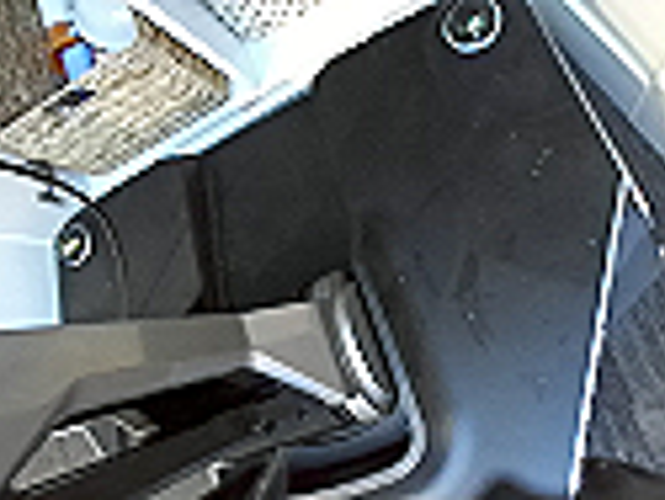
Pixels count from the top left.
What's the z-distance of the wicker basket at x=93, y=82 from the camera?
1) 1218 millimeters
2) 633 millimeters
3) 2340 millimeters
4) 330 millimeters
Answer: 2) 633 millimeters
the camera and the spot at x=550, y=119 more than 900 millimeters apart?
1) No
2) Yes
Answer: 1) No
Which of the spot at x=470, y=204 or the spot at x=321, y=71 is the shorter distance from the camera?
1) the spot at x=470, y=204
2) the spot at x=321, y=71
Answer: 1) the spot at x=470, y=204
